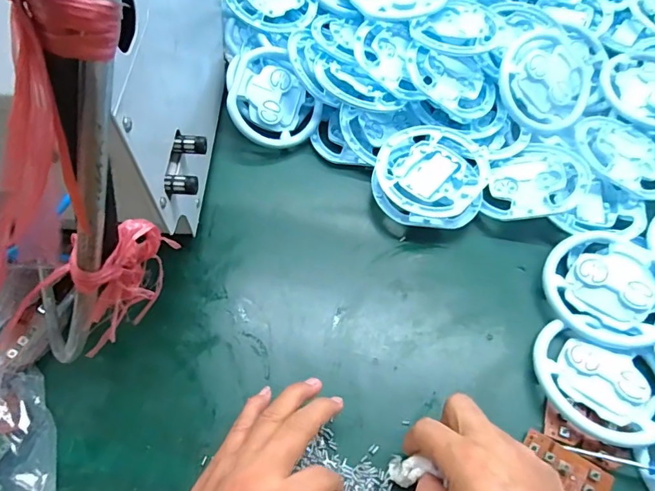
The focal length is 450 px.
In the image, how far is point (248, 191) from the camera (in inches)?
18.69

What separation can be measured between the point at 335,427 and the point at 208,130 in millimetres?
323

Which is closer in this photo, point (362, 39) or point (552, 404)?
point (552, 404)

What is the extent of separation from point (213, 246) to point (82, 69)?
336 mm

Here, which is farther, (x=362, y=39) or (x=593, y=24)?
(x=593, y=24)

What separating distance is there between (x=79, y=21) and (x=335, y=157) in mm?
393

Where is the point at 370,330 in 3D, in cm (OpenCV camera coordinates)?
(3.6, 7.4, 39.8)

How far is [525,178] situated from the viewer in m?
0.467

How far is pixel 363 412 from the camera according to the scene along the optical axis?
0.365 m

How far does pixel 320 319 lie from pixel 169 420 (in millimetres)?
149

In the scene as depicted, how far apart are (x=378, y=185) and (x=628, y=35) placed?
414mm

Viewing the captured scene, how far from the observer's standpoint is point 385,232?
0.456 meters

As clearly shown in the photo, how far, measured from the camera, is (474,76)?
1.622ft

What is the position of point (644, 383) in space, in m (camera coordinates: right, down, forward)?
(0.246, 0.107, 0.371)

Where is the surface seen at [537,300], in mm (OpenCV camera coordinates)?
(189, 50, 423)

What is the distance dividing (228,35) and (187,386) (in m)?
0.381

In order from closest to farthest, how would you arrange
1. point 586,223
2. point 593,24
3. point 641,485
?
point 641,485, point 586,223, point 593,24

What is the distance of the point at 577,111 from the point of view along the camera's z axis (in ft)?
1.647

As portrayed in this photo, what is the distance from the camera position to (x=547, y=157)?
465 millimetres

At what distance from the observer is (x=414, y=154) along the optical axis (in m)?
0.466

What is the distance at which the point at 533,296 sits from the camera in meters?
0.426

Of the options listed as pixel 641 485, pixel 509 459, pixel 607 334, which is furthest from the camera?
pixel 607 334

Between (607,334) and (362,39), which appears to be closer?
(607,334)
